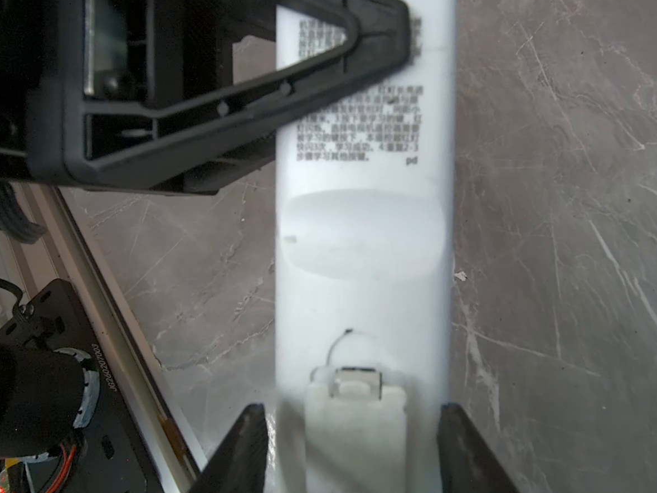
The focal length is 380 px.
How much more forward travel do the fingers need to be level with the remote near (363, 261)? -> 1.9cm
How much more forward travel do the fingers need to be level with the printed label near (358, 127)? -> 3.3cm
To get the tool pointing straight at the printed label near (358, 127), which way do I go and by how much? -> Right by 0.1cm / up by 6.1cm
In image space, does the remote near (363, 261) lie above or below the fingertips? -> Above
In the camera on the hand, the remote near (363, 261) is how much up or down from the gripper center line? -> Up by 3.2cm
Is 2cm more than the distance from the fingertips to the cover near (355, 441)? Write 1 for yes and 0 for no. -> 1
